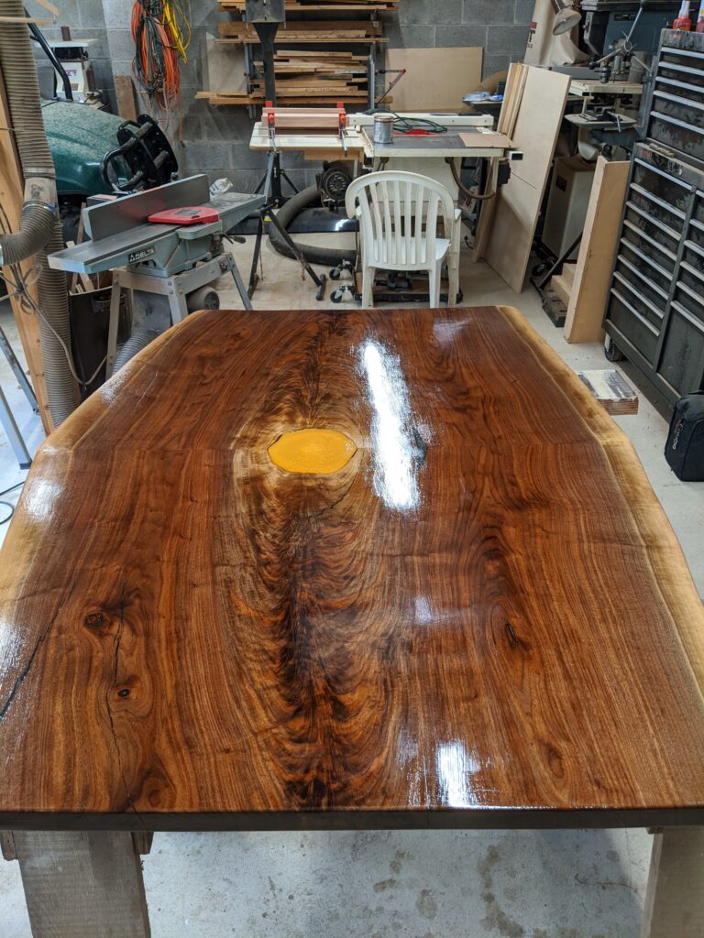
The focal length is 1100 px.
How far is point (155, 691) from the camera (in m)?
2.664
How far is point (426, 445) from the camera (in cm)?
312.0
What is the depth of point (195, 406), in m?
3.245
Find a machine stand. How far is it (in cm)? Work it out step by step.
Position in the image: (169, 290)
Edges: (111, 317), (236, 267)
Size in pixels = sqrt((236 - 111)^2 + (317 - 267)^2) = 135 px
Real size ≈ 54.3 cm
Distance = focal length * real size / size in pixels = 1100 * 54.3 / 135 = 442.4 cm
